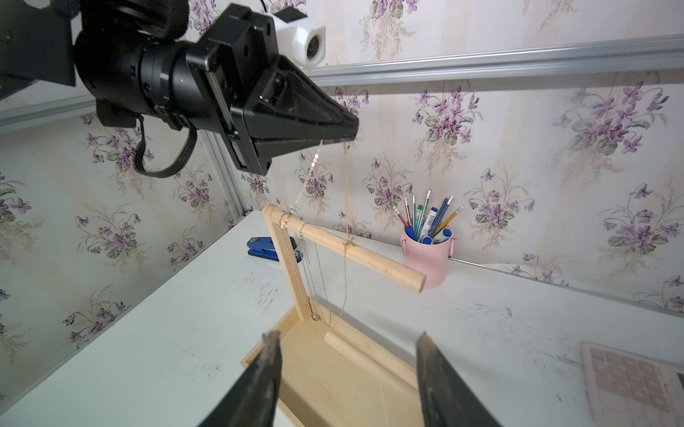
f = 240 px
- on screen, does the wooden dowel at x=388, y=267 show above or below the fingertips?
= above
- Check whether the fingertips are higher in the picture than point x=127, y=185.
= no
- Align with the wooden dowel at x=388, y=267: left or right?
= right
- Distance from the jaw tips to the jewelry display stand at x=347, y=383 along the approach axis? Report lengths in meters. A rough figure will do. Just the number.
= 0.17
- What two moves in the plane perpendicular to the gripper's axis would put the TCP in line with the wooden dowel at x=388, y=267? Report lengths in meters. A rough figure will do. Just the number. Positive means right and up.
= [0.04, -0.07]
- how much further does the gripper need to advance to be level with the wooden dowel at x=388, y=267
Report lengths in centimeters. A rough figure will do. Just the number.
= 13
